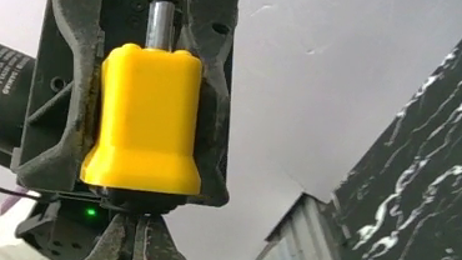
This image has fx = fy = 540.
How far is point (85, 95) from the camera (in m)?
0.140
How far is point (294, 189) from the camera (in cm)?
77.8
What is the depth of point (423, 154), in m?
0.578
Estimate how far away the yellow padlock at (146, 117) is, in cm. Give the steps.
True span ≈ 3.3 cm
Endpoints: (139, 190), (154, 49)
Apparent span = √((154 − 139)² + (190 − 49)²) = 142 px
Distance = focal length × true span / apparent span = 540 × 3.3 / 142 = 12.5 cm
